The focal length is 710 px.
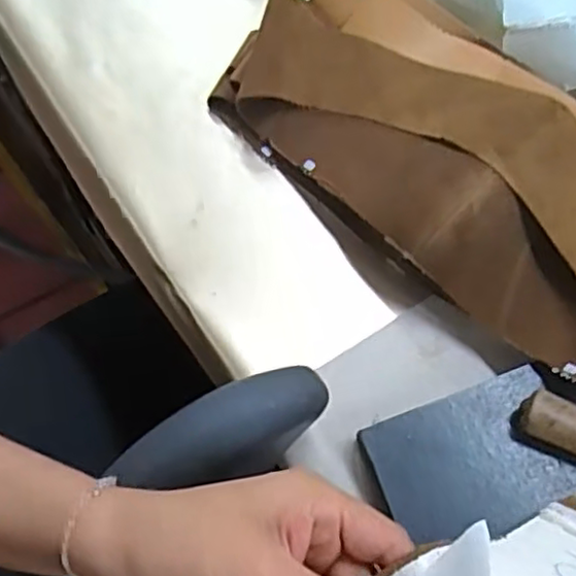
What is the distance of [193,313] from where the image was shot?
43.8 centimetres

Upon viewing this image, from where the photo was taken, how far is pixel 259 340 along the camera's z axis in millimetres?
431

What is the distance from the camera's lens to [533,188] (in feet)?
1.301

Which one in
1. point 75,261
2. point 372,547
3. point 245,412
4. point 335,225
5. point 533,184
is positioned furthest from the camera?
point 75,261

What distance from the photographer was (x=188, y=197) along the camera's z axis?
1.541 ft

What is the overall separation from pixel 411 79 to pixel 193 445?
10.60 inches

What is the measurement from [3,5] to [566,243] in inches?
16.78

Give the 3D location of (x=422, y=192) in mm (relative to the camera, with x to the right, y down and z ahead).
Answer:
(77, -53, 400)

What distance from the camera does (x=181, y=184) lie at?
47.4cm

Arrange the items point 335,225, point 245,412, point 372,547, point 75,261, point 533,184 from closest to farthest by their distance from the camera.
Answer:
point 372,547 < point 245,412 < point 533,184 < point 335,225 < point 75,261

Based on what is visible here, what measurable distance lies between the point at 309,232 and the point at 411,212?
0.083m

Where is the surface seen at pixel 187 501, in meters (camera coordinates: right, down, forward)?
(-0.039, 0.084, 0.274)

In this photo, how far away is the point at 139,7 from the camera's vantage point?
0.555 meters

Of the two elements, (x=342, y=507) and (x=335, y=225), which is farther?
(x=335, y=225)

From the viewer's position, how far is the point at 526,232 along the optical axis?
0.402m

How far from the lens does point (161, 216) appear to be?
18.24 inches

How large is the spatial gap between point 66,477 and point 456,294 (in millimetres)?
240

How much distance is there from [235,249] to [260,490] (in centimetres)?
21.8

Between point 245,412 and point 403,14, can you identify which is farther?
point 403,14

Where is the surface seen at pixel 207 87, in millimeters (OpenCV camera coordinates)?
(-55, -138, 507)

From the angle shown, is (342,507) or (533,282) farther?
(533,282)

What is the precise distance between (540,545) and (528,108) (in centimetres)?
23.9

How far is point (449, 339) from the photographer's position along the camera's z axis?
0.421m
